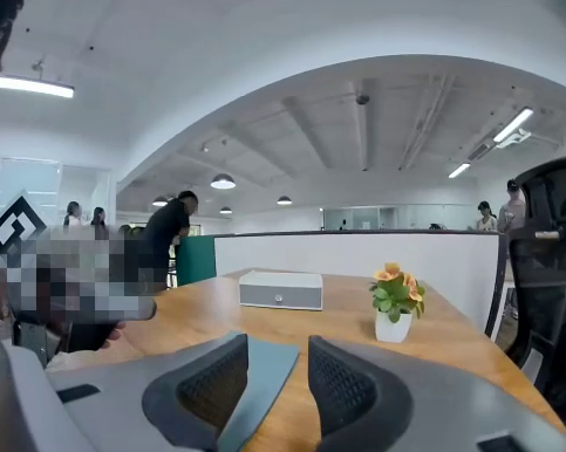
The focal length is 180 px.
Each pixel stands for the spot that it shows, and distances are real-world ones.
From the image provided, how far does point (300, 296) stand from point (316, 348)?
398 millimetres

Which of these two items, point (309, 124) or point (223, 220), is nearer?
point (309, 124)

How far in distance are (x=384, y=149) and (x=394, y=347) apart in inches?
216.71

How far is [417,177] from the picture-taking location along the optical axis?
15.396ft

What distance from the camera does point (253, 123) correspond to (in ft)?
11.901

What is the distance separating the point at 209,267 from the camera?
1.390 m

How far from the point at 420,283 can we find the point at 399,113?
3999 millimetres

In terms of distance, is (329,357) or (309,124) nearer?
(329,357)

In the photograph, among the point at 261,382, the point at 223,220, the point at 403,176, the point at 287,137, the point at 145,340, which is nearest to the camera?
the point at 261,382

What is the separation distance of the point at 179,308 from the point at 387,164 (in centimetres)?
620.5

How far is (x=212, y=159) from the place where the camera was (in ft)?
14.726

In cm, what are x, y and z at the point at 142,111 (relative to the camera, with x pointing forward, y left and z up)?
(226.0, 230.5, 200.5)

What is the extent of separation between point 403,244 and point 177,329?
0.982 m

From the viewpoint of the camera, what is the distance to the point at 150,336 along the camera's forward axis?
0.890 feet

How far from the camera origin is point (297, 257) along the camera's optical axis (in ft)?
3.400

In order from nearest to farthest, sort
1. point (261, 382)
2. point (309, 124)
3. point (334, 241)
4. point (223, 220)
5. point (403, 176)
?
1. point (261, 382)
2. point (334, 241)
3. point (309, 124)
4. point (403, 176)
5. point (223, 220)

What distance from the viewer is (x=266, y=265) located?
112.0cm

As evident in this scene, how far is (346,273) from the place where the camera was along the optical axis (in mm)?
909

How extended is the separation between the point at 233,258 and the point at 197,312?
832 mm

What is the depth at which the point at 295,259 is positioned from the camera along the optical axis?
1037mm

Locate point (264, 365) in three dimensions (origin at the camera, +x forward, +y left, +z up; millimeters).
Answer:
(220, 27, -213)

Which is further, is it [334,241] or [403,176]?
[403,176]

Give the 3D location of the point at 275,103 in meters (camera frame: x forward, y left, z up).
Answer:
(3.117, 0.112, 2.362)
